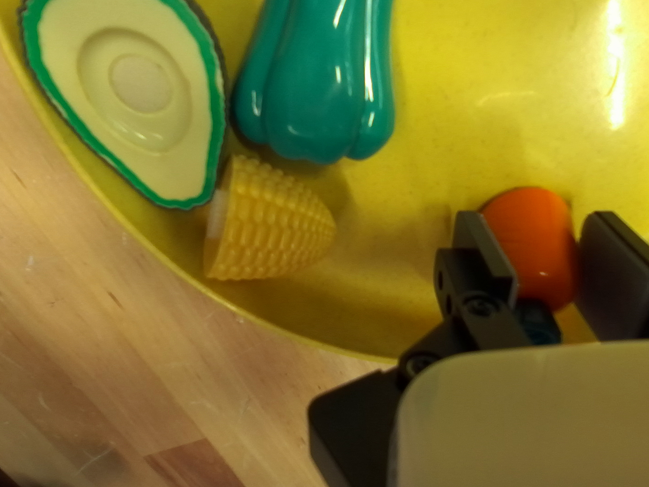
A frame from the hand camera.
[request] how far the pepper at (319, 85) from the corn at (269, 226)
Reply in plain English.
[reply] Roughly 0.040 meters.
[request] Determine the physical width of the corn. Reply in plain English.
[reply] Around 0.040 meters, I'd say.
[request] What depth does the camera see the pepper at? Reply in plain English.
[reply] About 0.124 meters.
